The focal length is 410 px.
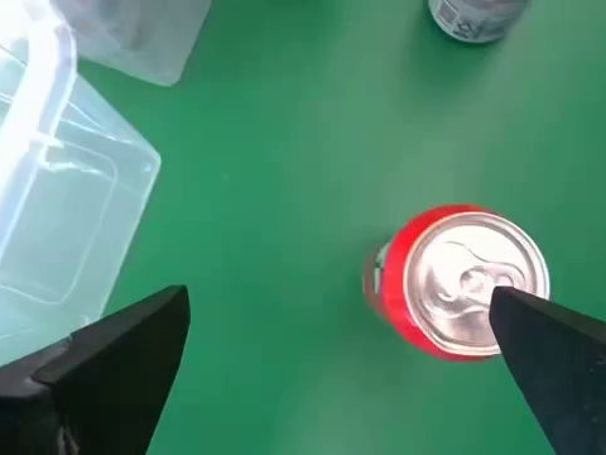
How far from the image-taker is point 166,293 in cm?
9.9

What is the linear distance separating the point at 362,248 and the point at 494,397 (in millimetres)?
130

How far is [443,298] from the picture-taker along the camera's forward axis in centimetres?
15.8

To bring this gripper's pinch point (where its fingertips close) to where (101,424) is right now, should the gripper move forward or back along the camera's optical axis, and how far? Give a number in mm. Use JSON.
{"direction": "back", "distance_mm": 41}

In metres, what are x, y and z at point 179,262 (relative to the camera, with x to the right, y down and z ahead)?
(-0.086, 0.024, 0.285)

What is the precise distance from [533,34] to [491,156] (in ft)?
0.31

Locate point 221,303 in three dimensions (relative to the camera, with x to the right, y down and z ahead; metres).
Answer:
(-0.056, 0.052, 0.280)

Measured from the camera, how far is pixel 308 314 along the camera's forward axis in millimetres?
276

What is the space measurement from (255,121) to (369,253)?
4.83 inches

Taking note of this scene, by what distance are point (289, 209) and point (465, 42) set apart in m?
0.17

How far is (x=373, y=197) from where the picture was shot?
11.14 inches

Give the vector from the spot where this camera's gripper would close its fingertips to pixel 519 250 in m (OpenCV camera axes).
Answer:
(0.073, -0.011, 0.048)

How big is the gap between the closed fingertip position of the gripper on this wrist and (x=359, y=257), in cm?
17.2

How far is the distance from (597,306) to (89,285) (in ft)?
1.14

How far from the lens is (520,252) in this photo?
0.16m

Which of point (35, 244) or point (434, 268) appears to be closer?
point (434, 268)

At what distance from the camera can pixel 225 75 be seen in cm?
29.8

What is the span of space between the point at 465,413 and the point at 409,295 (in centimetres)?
15.7

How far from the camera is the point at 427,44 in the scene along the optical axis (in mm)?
293

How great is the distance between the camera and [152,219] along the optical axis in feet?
0.95

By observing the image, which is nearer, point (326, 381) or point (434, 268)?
point (434, 268)

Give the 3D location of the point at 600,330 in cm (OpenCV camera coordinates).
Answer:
(5.7, 2.0, 7.8)

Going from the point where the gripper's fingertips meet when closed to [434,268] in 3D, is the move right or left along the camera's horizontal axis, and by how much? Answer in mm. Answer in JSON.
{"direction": "right", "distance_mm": 41}

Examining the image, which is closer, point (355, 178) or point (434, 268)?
point (434, 268)

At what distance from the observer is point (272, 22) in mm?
300
